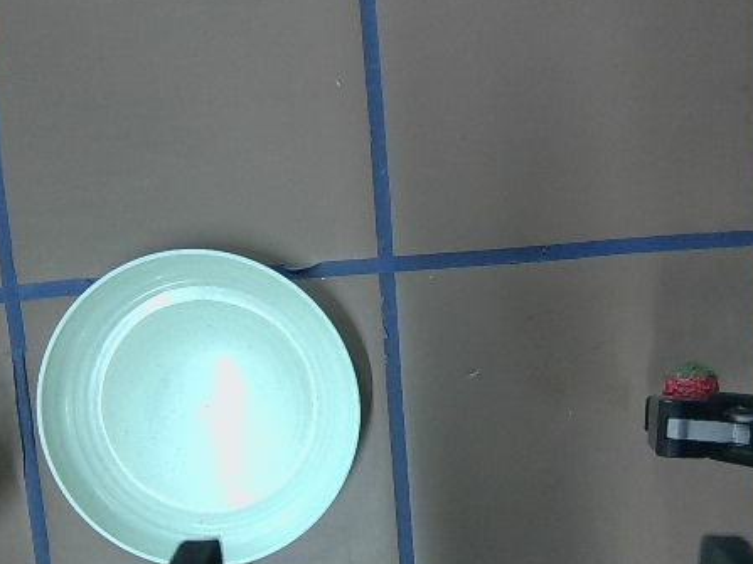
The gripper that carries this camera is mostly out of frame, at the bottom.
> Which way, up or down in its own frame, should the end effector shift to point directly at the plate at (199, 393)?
down
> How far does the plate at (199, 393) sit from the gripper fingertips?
~36.8 cm
